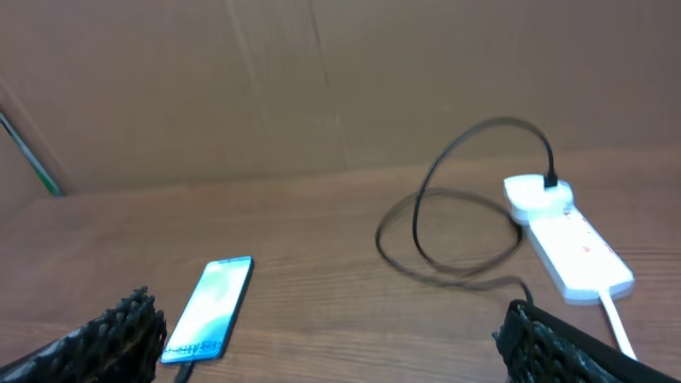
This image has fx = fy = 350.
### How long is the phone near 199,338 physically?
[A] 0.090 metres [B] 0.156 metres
[B]

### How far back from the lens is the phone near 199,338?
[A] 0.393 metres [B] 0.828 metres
[A]

